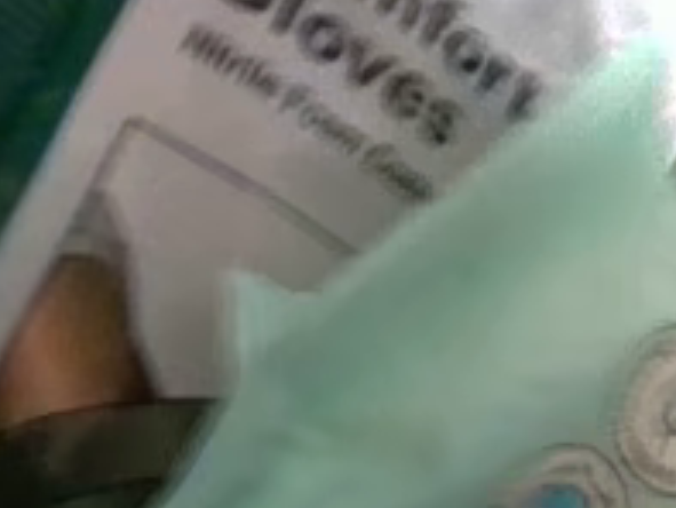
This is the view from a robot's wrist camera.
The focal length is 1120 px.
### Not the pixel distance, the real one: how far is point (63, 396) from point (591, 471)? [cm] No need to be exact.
4 cm

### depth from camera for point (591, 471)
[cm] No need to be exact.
9 cm

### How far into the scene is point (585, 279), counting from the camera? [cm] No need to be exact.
10 cm

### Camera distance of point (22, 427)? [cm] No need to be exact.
9 cm

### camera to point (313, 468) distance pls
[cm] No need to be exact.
9 cm

